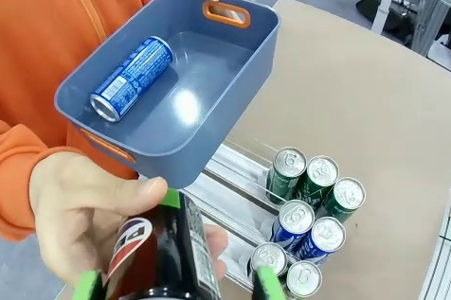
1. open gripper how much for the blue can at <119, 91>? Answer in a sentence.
My estimate is 49 millimetres.
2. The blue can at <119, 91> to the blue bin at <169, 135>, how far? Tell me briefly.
89 millimetres
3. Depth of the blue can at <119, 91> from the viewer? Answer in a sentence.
I'd say 436 millimetres.
